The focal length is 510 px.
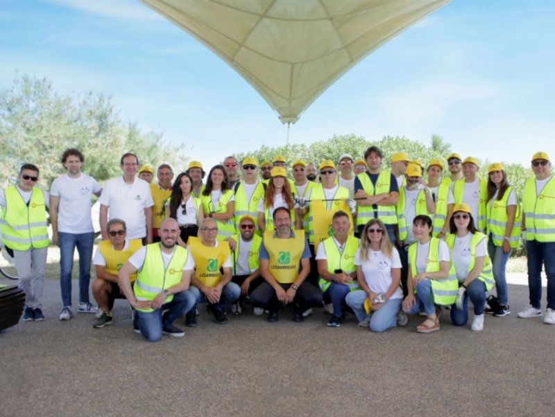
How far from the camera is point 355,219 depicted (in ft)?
22.8

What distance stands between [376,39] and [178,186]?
24.9 ft

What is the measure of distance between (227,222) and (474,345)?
11.3 feet

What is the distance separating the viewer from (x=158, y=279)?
5402 mm

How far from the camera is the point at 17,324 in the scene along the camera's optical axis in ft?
19.8

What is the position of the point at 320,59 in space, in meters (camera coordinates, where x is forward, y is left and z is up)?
(11.66, -0.98, 3.42)

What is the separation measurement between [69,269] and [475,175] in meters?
5.50

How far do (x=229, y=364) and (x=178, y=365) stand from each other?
456 millimetres

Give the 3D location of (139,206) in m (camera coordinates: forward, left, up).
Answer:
(6.52, 1.77, 0.02)

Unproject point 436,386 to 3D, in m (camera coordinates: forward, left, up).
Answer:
(4.00, -1.26, -1.40)

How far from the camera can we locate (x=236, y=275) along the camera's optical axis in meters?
6.67

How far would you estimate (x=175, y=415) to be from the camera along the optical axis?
11.3 ft

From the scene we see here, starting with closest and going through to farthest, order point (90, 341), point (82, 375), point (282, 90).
point (82, 375) → point (90, 341) → point (282, 90)

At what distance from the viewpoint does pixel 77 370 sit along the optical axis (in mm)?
4395

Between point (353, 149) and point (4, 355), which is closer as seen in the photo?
point (4, 355)

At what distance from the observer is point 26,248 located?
6234 mm

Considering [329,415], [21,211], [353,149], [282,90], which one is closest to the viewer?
[329,415]

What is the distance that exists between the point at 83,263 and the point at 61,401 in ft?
9.71

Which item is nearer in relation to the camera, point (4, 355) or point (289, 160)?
point (4, 355)

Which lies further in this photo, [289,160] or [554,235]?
[289,160]

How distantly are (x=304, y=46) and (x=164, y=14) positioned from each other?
341 cm

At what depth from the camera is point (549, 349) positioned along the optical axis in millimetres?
5039

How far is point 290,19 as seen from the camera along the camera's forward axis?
9.80 m
